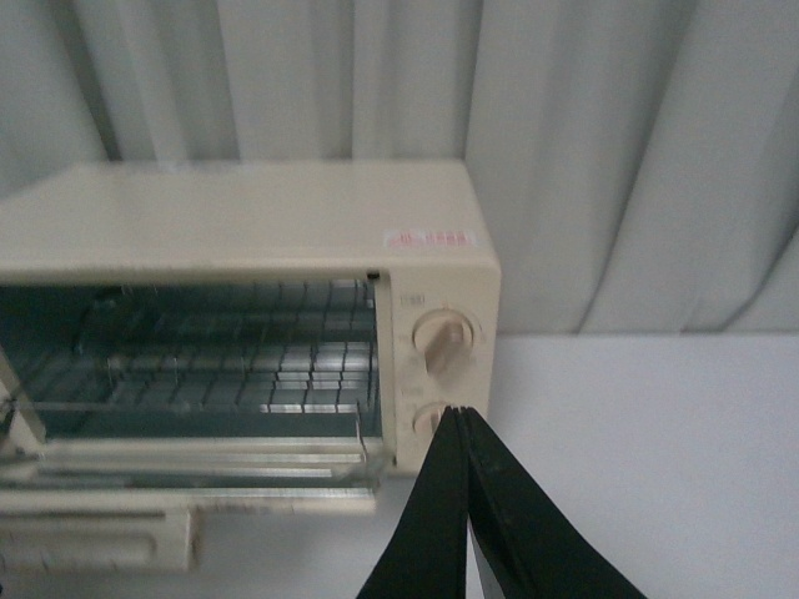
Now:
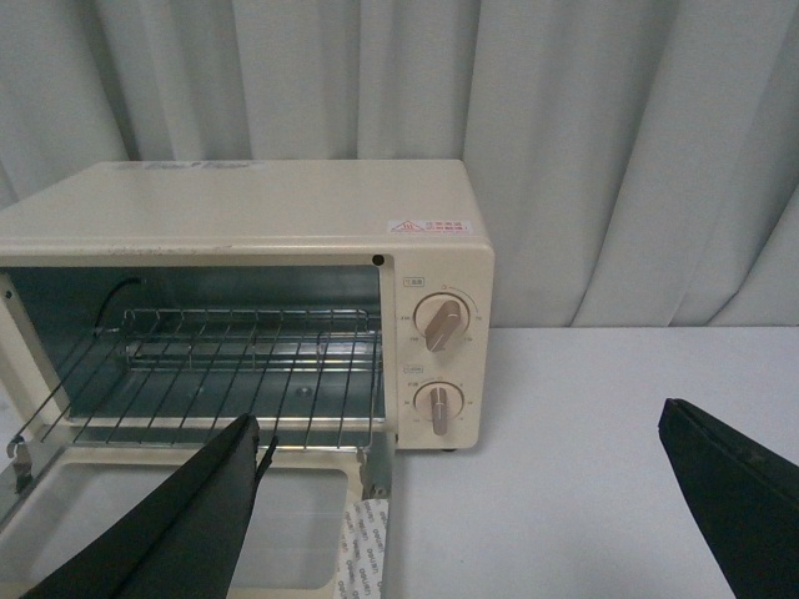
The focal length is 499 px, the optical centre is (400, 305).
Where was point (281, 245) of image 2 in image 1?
[266, 260]
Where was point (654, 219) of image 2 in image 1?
[668, 222]
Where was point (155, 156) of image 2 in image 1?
[135, 154]
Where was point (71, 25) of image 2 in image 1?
[41, 16]
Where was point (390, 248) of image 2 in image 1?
[386, 264]
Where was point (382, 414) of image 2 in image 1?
[379, 435]
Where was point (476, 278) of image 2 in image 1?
[480, 296]
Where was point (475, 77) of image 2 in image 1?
[478, 72]
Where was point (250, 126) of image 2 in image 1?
[237, 125]
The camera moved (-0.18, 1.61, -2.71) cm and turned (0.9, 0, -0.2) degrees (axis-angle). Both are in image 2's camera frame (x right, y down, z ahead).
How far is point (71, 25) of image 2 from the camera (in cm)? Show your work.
In image 1: (41, 16)
Lens distortion: small
Corrected for the turn = (41, 16) rotated by (-0.9, 0, 0.2) degrees = (45, 25)
Parallax in x = 45 − 71 = -26 px
Pixels from centre = 45 − 400 = -355 px
Depth = (focal length × move right − pixels from centre × move ahead) ÷ parallax = (499 × (-0.18) − (-355) × (-2.71)) ÷ (-26) = (-89.82 − 962.05) ÷ (-26) = -1051.87 ÷ (-26) = 40.5 cm
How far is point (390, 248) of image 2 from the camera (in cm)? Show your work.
In image 1: (386, 264)
Lens distortion: small
Corrected for the turn = (386, 264) rotated by (-0.9, 0, 0.2) degrees = (386, 272)
Parallax in y = 272 − 248 = 24 px
Pixels from centre = 272 − 305 = -33 px
Depth = (focal length × move down − pixels from centre × move ahead) ÷ parallax = (499 × 1.61 − (-33) × (-2.71)) ÷ 24 = (803.39 − 89.43) ÷ 24 = 713.96 ÷ 24 = 29.7 cm
